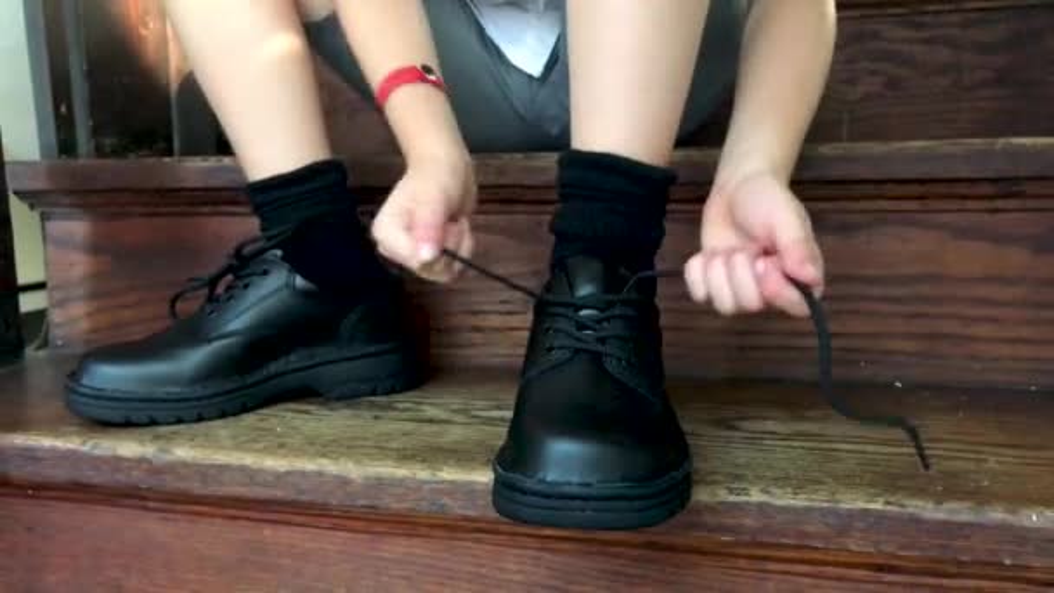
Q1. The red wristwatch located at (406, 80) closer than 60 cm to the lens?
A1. no

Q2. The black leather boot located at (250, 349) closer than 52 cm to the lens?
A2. no

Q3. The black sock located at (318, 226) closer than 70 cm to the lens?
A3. no

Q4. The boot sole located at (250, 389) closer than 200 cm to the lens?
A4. yes

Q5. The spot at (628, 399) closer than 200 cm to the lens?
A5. yes

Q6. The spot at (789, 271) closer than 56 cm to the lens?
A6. no

